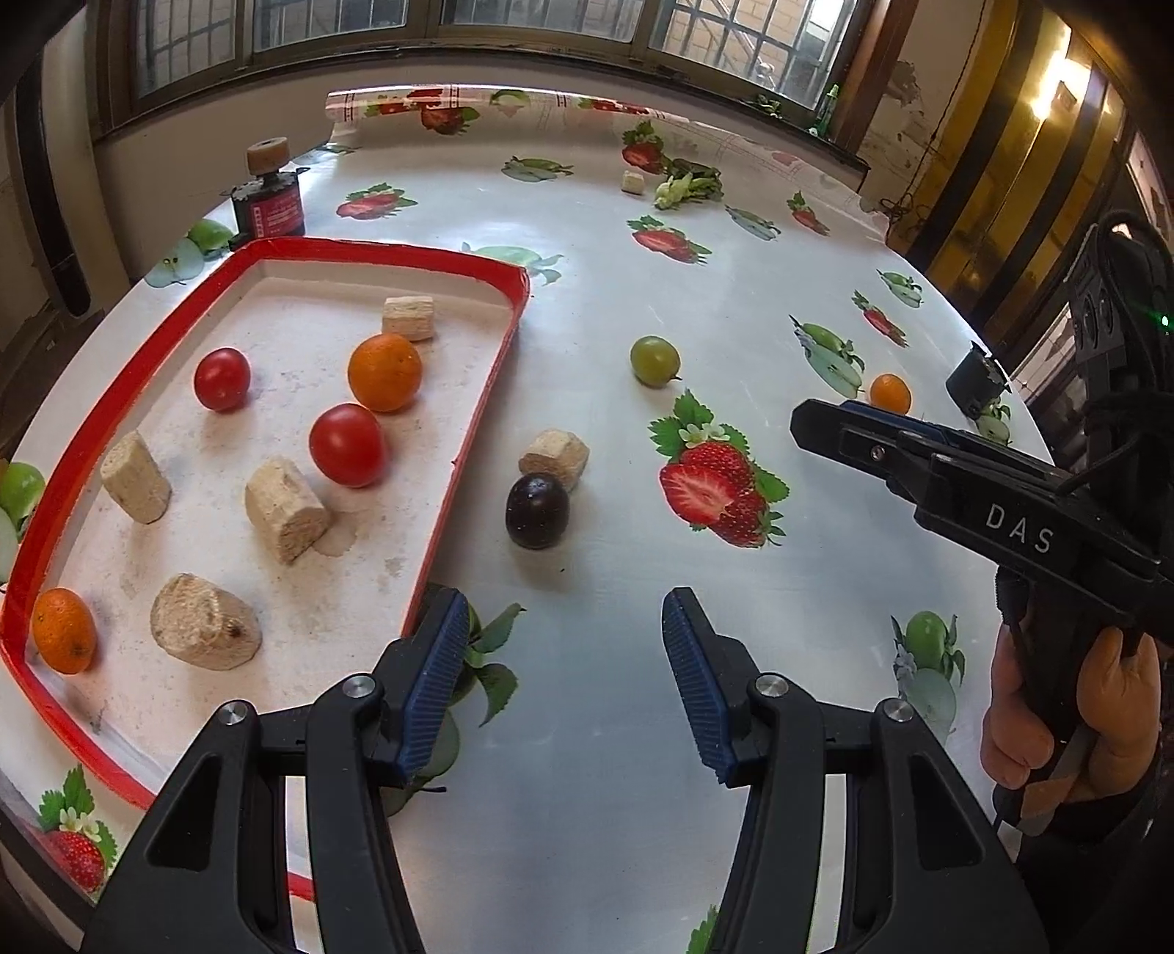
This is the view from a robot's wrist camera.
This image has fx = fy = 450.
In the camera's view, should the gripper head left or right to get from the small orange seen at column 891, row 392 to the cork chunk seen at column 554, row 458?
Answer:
Left.
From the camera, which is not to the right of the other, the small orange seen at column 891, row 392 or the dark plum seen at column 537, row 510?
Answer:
The dark plum.
